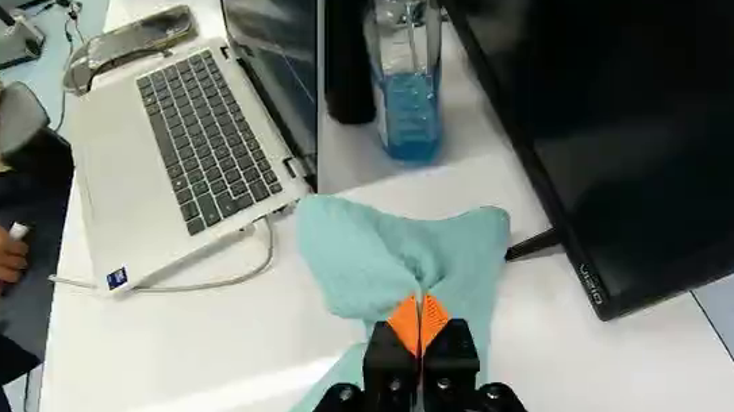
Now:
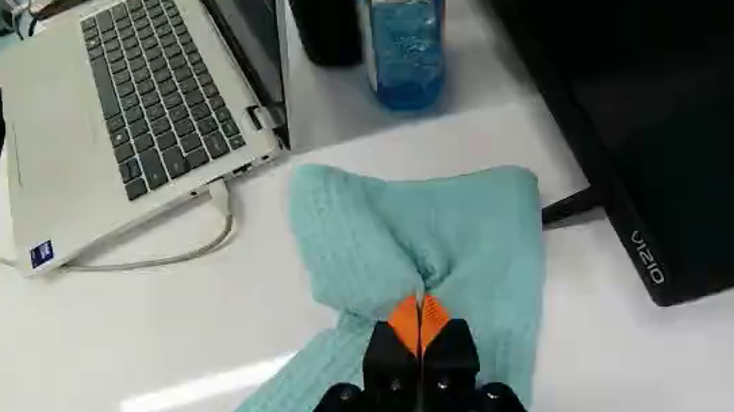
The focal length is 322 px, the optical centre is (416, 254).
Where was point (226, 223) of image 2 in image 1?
[267, 254]
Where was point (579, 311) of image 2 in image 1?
[546, 325]
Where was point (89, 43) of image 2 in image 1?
[146, 100]
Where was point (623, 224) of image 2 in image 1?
[574, 257]
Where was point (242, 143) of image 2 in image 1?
[280, 189]
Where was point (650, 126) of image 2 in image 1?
[585, 192]
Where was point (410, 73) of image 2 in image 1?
[413, 130]
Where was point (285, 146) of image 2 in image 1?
[314, 191]
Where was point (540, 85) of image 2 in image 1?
[514, 148]
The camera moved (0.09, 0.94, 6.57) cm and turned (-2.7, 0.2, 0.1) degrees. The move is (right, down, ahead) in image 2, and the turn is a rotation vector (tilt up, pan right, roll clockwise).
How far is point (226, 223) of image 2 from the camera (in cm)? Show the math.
In image 1: (267, 254)
Lens distortion: small
With the camera's turn undone = (267, 254) rotated by (2.7, -0.2, -0.1) degrees = (265, 239)
Parallax in x = 265 - 226 = 39 px
Pixels from centre = 265 - 416 = -151 px
Depth = (focal length * move right - pixels from centre * move ahead) / parallax = (322 * 0.09 - (-151) * 6.57) / 39 = (28.98 - (-992.07)) / 39 = 1021.05 / 39 = 26.2 cm
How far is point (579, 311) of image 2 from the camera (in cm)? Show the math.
In image 1: (546, 325)
Lens distortion: small
With the camera's turn undone = (546, 325) rotated by (2.7, -0.2, -0.1) degrees = (544, 309)
Parallax in x = 544 - 579 = -35 px
Pixels from centre = 544 - 416 = 128 px
Depth = (focal length * move right - pixels from centre * move ahead) / parallax = (322 * 0.09 - 128 * 6.57) / (-35) = (28.98 - 840.96) / (-35) = -811.98 / (-35) = 23.2 cm
